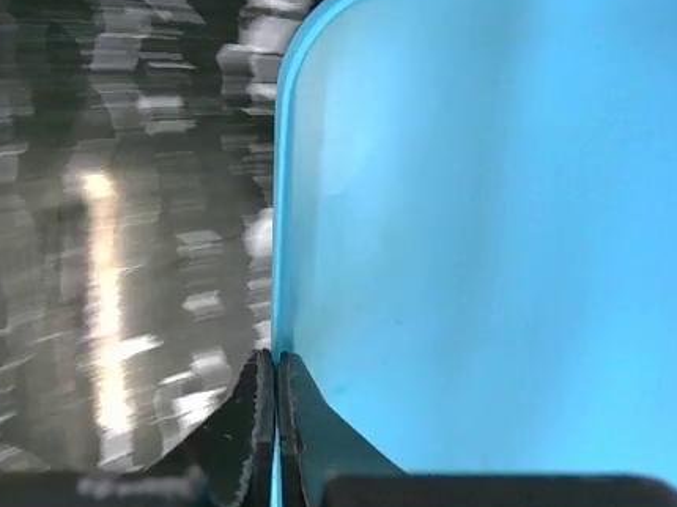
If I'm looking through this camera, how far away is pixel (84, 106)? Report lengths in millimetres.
about 306 mm
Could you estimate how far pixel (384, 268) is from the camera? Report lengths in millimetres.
about 146 mm
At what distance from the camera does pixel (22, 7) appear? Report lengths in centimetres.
about 29.6 cm
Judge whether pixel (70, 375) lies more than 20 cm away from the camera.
yes
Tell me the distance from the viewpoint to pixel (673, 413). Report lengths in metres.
about 0.167 m
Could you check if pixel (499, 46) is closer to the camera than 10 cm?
no
